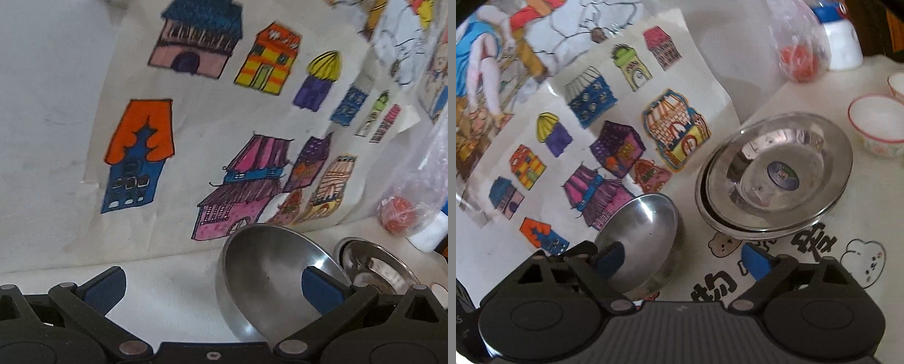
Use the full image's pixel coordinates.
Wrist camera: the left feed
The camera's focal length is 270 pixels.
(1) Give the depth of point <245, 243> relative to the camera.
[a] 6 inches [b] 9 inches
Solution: [b]
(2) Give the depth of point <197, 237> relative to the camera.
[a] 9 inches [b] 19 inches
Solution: [a]
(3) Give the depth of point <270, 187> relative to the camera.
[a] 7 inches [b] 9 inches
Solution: [b]
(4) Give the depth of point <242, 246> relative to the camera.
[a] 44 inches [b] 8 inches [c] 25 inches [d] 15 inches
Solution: [b]
